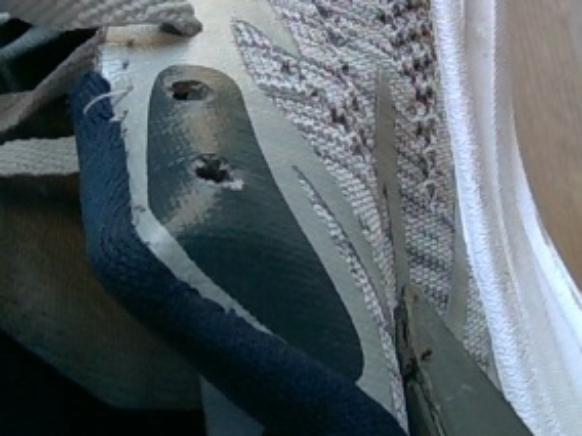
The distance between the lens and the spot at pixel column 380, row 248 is 9.0 centimeters.
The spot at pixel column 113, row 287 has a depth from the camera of 6.9 centimeters.
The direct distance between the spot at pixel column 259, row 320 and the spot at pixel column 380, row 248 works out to 2.3 centimeters.
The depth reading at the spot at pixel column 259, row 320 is 7.2 centimeters.
